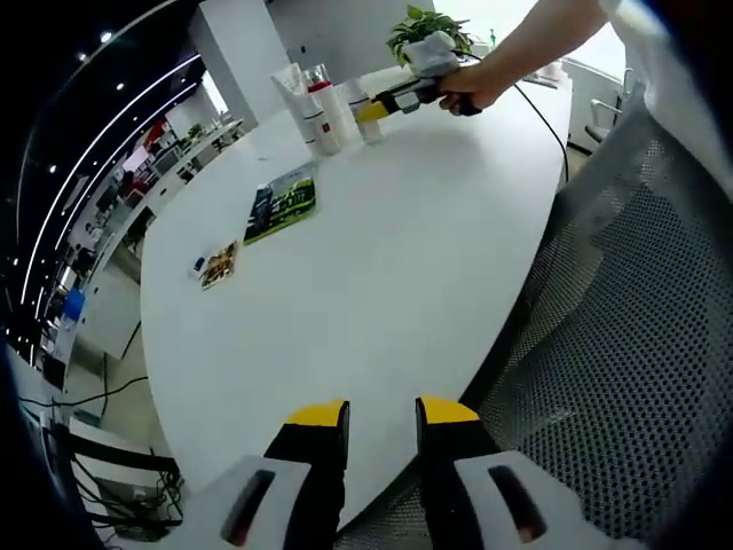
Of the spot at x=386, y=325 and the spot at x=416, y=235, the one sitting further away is the spot at x=416, y=235.
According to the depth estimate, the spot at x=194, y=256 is 12.9in from the camera.
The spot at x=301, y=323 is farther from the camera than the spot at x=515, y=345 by 1.6in.
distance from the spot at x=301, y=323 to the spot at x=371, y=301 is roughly 2.5in
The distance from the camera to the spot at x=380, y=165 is 12.0in.
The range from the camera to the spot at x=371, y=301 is 7.6in.
